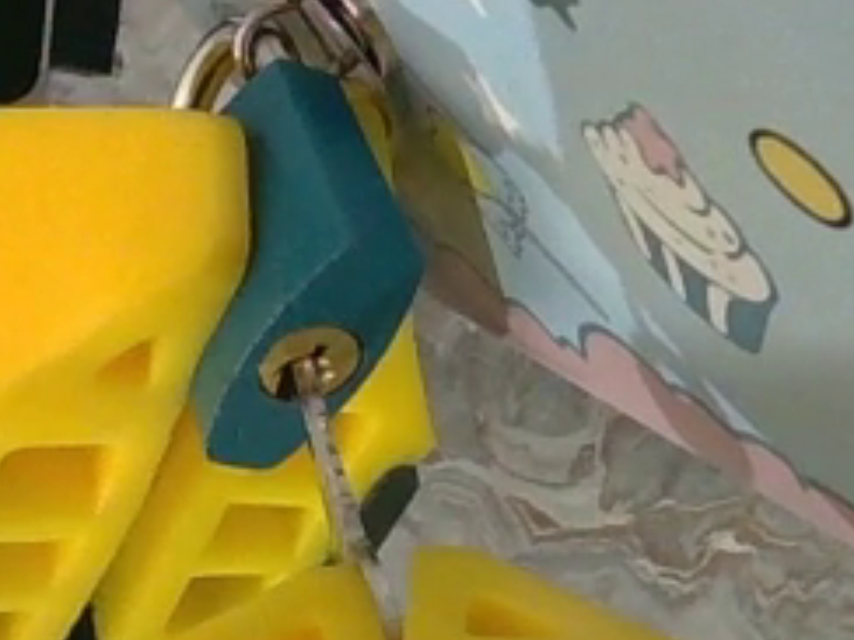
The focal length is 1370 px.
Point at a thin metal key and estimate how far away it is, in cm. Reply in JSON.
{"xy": [334, 459], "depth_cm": 10.6}
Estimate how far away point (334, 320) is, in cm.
10.4
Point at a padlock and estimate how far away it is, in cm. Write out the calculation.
Location: (313, 232)
Edges: (288, 456), (339, 89)
Size in pixels = sqrt((339 - 288)^2 + (456 - 89)^2) = 371 px
Real size: about 3.0 cm
Depth = focal length * real size / size in pixels = 1370 * 3.0 / 371 = 11.1 cm
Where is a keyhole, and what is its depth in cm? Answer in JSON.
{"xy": [313, 368], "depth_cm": 10.7}
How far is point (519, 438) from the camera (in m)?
0.292
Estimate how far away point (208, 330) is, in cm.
10.8
